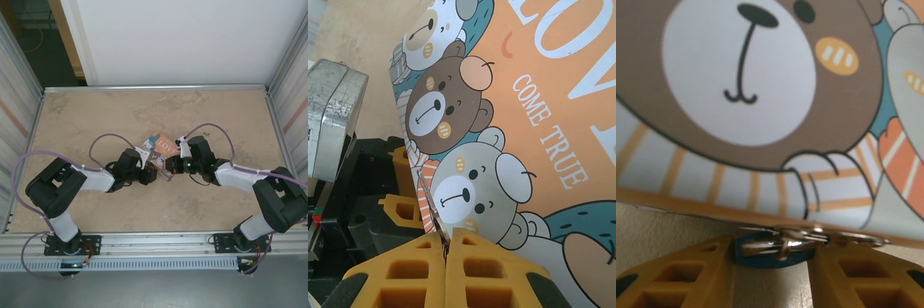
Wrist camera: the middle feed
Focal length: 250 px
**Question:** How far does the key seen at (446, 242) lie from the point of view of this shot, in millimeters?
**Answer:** Approximately 82 mm

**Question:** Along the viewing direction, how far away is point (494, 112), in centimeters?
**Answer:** Approximately 10.4 cm

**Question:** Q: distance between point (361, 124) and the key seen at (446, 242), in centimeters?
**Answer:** Approximately 27.8 cm

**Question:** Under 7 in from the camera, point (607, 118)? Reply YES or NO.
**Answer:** YES

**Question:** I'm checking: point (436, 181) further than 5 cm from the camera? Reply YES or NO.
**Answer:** YES

